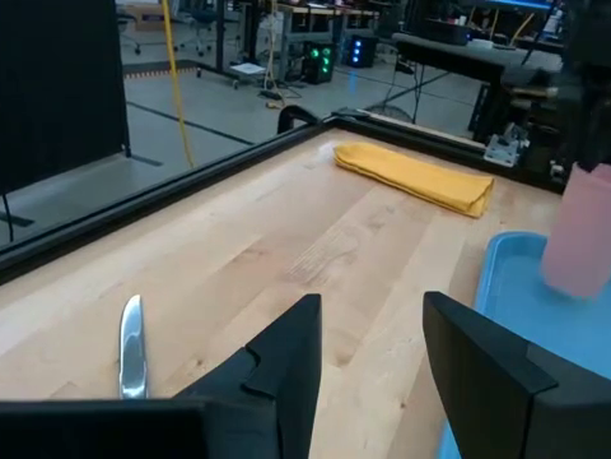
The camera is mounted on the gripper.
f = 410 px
Is it point (73,204) or point (274,186) that's farther from the camera? Answer: Point (73,204) is further away.
How far is point (159,309) from me, looking through this camera, in inches? Round it. Answer: I'd say 13 inches.
For this image, determine the depth of point (495,439). [inches] Round it. Answer: Close to 3 inches.
How far away does point (355,249) sit from the point where this was shot, in inches? Round it. Answer: The camera is 17 inches from point (355,249).
If I drew a straight line from point (115,216) to point (355,249), how long would it be, in inches? Round it. Answer: Just about 10 inches.
Need the closer of point (115,216) and point (381,143) to the camera. Answer: That would be point (115,216).
Q: distance between point (73,204) and point (495,439), in inches? Round it. Answer: Looks like 101 inches.
